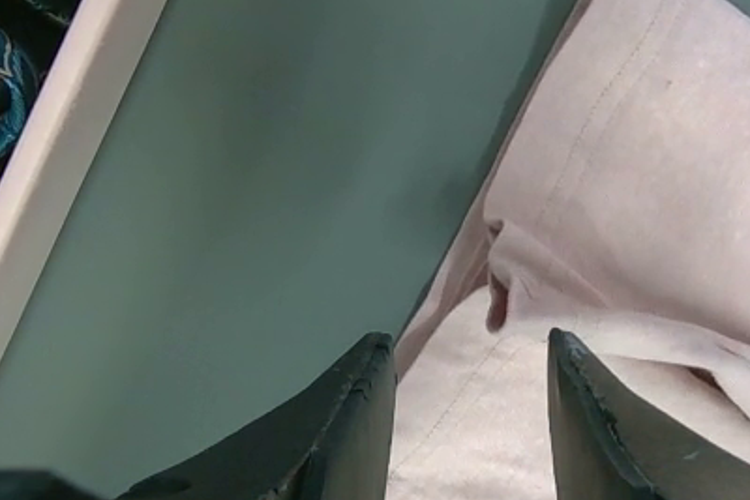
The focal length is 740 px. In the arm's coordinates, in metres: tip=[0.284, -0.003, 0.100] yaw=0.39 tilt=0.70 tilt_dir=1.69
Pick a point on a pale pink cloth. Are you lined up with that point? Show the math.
Pale pink cloth: at (698, 203)
Where the gripper would land if lowered vertically: (410, 263)
Error right in the picture ~ 0.095 m
Error up in the picture ~ 0.017 m
Picture right, in the arm's axes = (cos(yaw), sin(yaw)) = (cos(0.39), sin(0.39)) = (0.925, 0.380)
Picture up, in the arm's axes = (-sin(yaw), cos(yaw)) = (-0.380, 0.925)
Move = error right * picture right + error up * picture up = 0.095 * (0.925, 0.380) + 0.017 * (-0.380, 0.925) = (0.081, 0.052) m
Goal = tip + move = (0.284, -0.003) + (0.081, 0.052) = (0.365, 0.049) m
Length of the move = sqrt(0.081**2 + 0.052**2) = 0.096 m
Lined up (within 0.02 m)? 0.096 >= 0.02, so no
